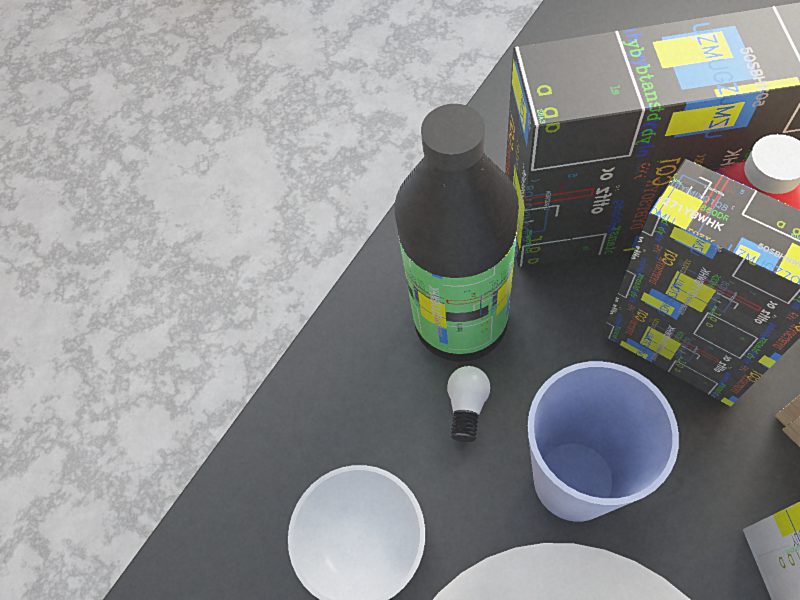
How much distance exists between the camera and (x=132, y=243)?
1608 millimetres

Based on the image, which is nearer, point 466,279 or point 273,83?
point 466,279

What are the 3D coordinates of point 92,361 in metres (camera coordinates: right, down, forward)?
(-0.632, 0.126, 1.486)

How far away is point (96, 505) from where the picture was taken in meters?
1.352

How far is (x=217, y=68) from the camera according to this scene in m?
1.821

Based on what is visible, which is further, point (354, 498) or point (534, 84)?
point (354, 498)

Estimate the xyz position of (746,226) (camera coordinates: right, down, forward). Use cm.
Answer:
(17.3, -3.7, 36.2)

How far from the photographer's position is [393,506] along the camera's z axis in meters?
0.461

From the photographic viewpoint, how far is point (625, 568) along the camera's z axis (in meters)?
0.421

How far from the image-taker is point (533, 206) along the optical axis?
0.468m

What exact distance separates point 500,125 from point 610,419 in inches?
11.02

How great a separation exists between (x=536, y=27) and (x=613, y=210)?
24.5 centimetres

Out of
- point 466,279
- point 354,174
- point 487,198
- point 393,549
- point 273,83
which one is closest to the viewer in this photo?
point 487,198

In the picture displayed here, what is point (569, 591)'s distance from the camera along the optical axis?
0.428m

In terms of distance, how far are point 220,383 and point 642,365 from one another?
3.556 ft

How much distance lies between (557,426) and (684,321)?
0.098 m

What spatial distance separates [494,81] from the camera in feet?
2.040
